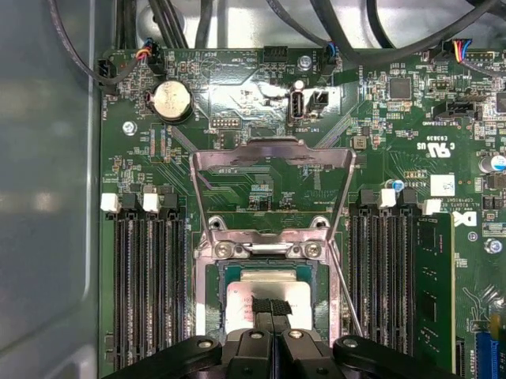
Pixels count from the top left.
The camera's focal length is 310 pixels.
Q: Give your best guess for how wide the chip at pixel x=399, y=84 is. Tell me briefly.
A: 0.011 m, roughly.
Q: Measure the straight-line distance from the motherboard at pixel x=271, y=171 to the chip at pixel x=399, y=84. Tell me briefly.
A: About 0.084 m.
